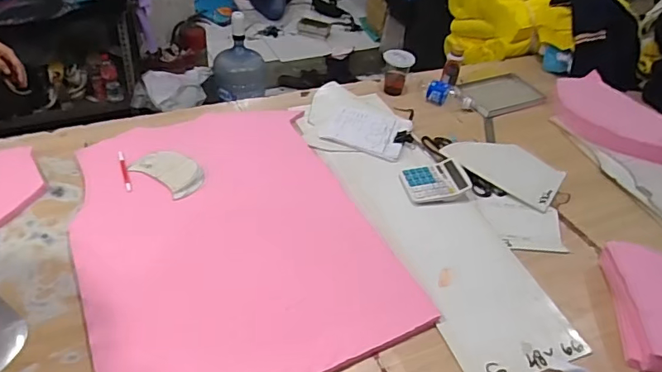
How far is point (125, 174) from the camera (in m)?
1.083
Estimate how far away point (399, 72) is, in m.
1.453
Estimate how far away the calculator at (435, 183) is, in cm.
115.1
